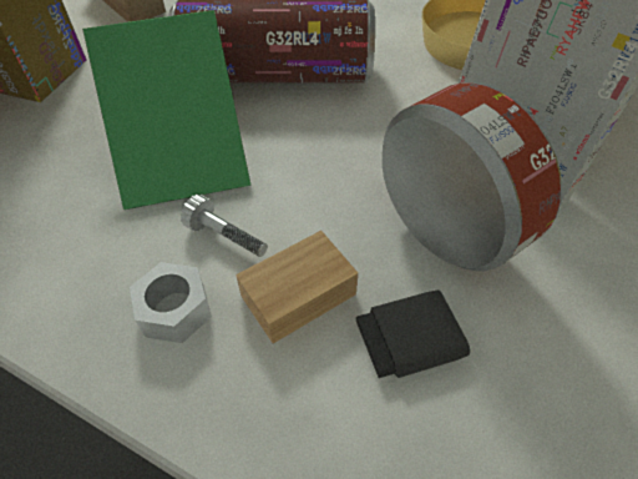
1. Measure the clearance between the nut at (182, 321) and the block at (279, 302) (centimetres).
1.6
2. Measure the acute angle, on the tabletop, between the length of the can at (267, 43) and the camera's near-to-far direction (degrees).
88
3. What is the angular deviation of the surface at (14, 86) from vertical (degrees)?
0
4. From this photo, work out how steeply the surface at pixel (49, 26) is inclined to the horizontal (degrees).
90
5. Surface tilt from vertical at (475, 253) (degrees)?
0
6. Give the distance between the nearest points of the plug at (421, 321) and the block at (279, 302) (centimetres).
1.3
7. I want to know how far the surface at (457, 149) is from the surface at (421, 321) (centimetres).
7.9
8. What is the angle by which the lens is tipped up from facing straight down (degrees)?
38
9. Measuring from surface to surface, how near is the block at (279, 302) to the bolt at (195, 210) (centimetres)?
1.1
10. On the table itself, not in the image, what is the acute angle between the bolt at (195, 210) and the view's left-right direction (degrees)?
35
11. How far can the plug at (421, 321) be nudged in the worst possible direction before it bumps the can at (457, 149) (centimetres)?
1.6
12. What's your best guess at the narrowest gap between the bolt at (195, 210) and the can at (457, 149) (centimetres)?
7.0
